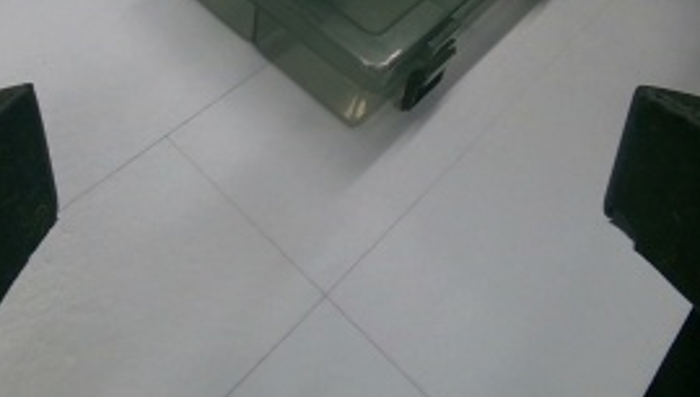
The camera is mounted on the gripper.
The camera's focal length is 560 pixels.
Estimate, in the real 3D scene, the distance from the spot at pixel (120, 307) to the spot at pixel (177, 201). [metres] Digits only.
0.045
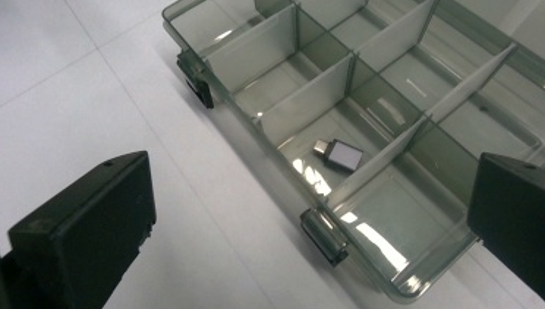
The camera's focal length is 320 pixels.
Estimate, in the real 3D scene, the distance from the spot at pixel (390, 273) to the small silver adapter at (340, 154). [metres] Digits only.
0.065
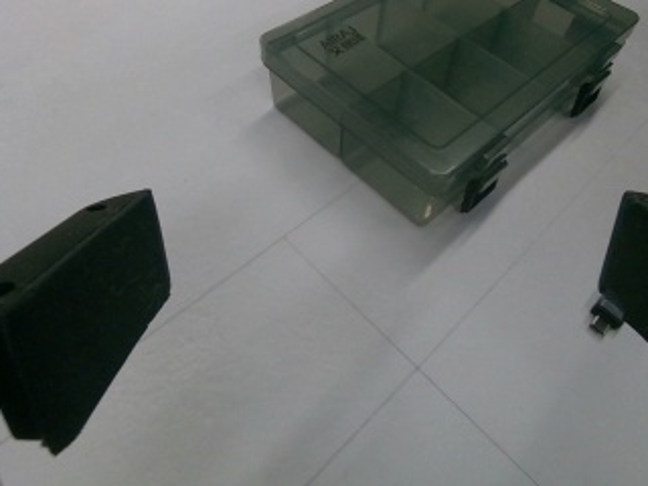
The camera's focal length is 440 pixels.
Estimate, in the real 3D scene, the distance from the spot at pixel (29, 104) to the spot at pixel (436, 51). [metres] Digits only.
0.244
